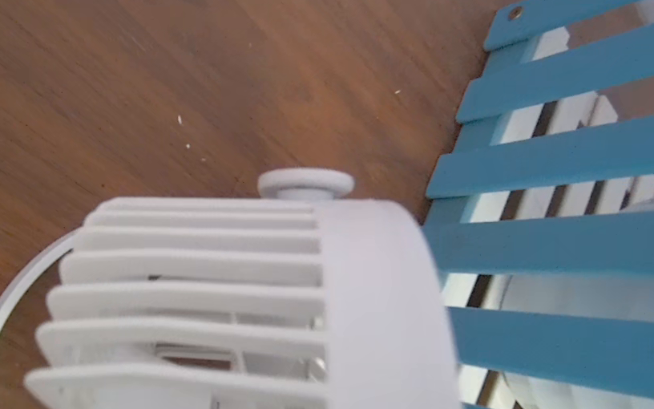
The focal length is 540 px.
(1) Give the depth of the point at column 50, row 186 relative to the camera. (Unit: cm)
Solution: It's roughly 17.7 centimetres from the lens.
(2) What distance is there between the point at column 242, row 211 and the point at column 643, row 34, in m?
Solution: 0.210 metres or so.
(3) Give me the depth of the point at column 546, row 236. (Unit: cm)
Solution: Estimated at 23.3 centimetres.
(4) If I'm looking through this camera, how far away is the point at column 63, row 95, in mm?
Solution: The point at column 63, row 95 sits about 184 millimetres away.
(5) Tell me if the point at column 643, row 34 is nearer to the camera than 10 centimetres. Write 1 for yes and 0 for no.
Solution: 0
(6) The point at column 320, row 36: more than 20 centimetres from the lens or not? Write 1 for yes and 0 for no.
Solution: 1
